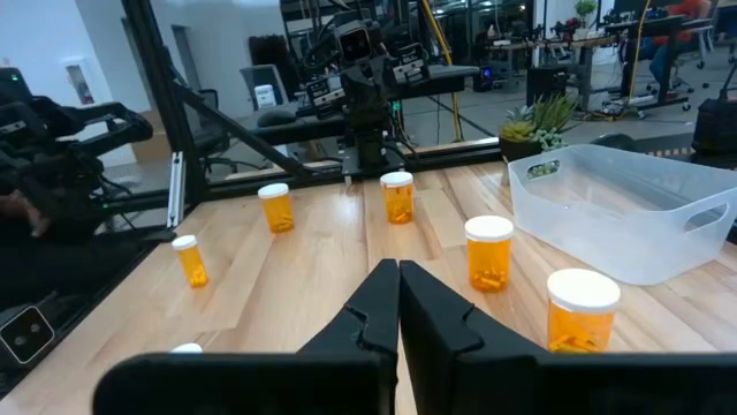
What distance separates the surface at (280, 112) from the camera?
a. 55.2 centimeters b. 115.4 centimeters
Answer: b.
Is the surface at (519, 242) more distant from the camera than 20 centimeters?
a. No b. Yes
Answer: b.
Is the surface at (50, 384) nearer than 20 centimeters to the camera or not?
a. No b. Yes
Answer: a.
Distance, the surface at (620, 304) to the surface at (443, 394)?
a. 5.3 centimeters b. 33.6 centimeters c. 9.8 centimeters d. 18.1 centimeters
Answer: b.
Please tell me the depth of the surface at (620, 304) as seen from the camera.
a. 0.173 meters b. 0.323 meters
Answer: b.
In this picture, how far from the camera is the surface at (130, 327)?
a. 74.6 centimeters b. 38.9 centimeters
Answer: b.
